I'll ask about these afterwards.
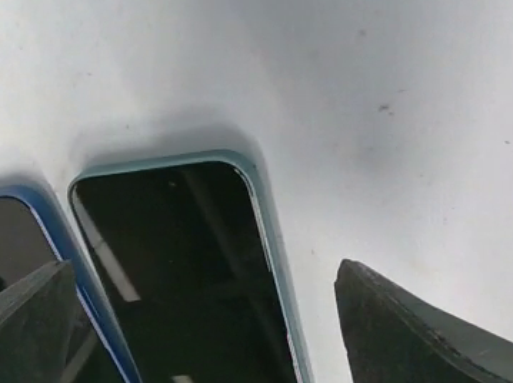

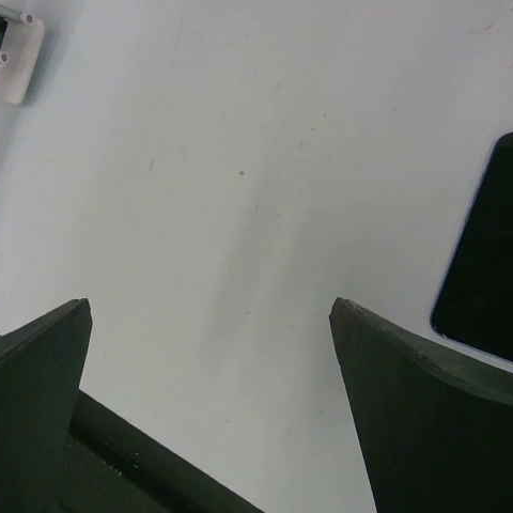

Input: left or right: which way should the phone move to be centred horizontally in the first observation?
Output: right
